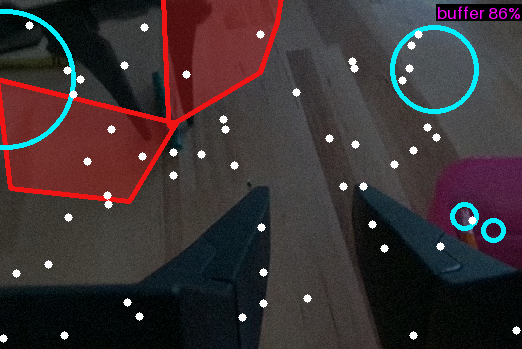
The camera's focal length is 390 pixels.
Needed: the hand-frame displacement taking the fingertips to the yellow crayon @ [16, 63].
21.5 centimeters left, 0.2 centimeters up and 20.7 centimeters forward to reach the yellow crayon @ [16, 63].
